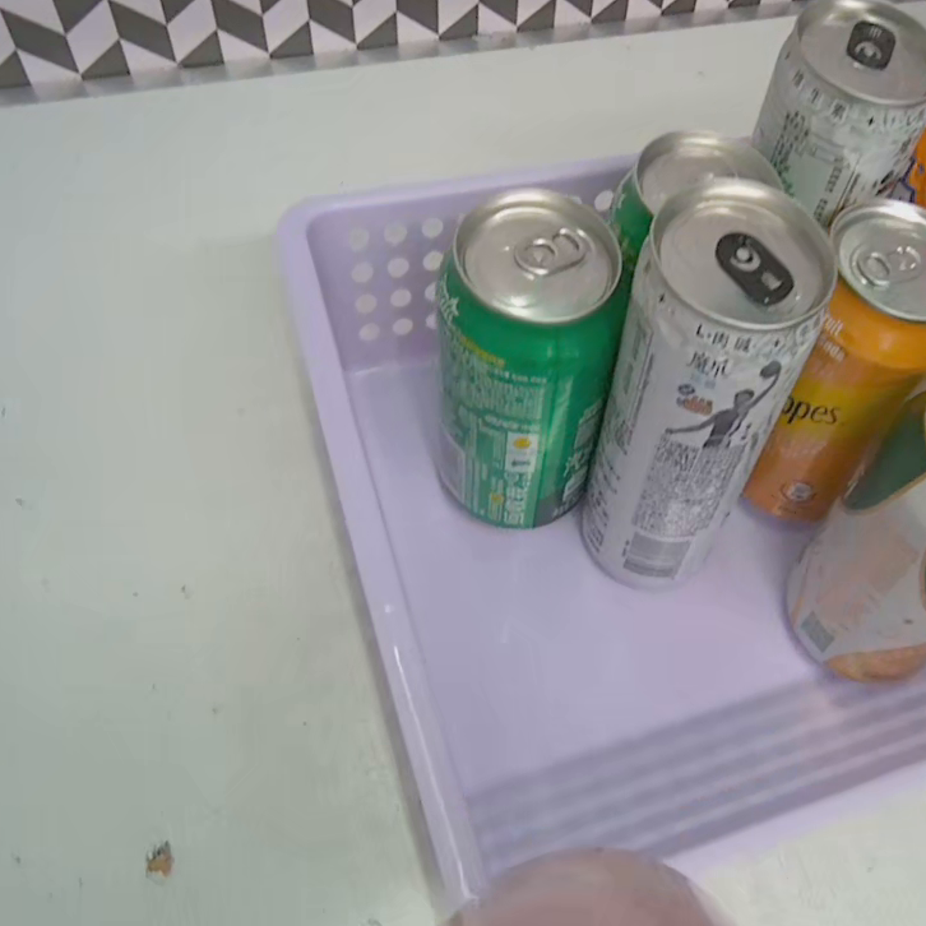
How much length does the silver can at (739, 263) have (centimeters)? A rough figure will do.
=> 15
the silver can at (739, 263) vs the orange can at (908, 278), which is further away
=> orange can
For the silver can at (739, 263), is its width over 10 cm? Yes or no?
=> No.
